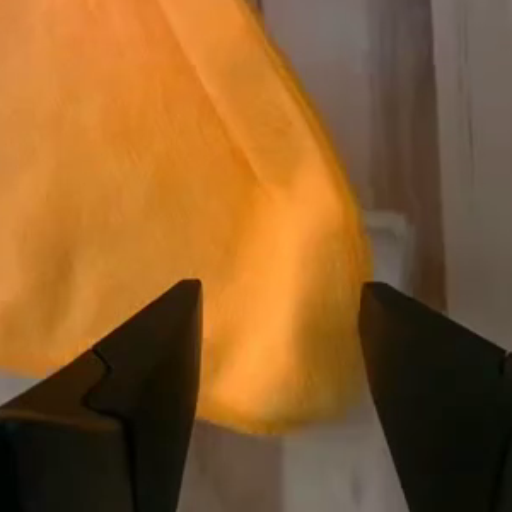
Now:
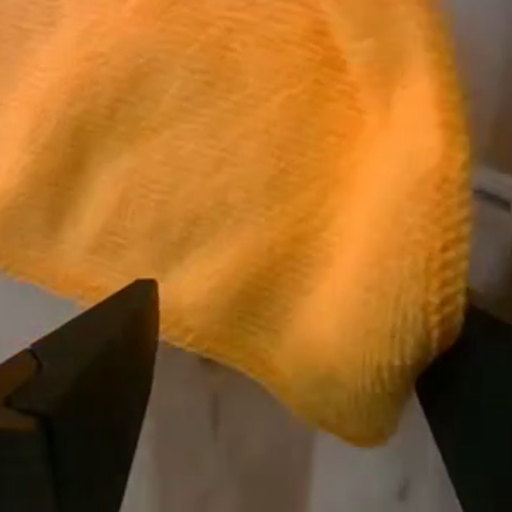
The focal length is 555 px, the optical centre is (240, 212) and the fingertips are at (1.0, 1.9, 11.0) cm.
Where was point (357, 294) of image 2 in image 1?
[297, 324]
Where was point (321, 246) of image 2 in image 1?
[262, 298]
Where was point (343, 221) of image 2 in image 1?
[282, 271]
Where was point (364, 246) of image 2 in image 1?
[298, 287]
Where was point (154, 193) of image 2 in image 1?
[127, 284]
